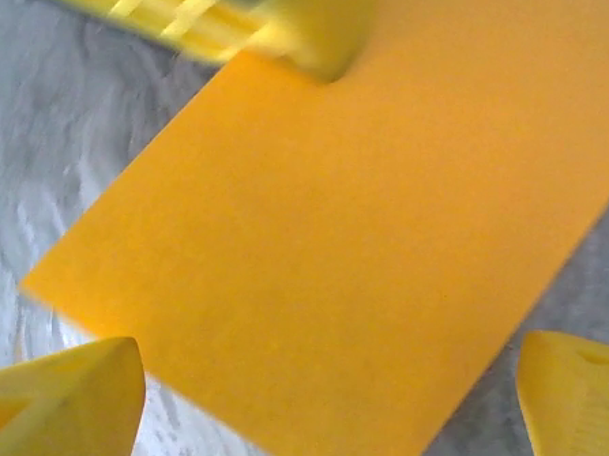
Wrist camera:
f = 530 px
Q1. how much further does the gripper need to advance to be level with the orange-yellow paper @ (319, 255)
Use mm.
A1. 23

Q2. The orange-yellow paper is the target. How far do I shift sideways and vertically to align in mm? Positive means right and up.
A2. -2, 6

